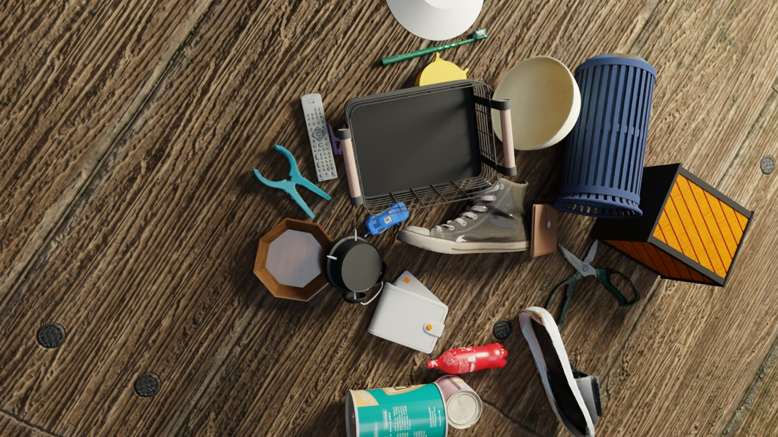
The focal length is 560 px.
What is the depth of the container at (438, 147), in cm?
82.9
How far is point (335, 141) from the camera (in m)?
0.88
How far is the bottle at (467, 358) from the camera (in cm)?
94.9
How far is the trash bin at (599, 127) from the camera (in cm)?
92.2
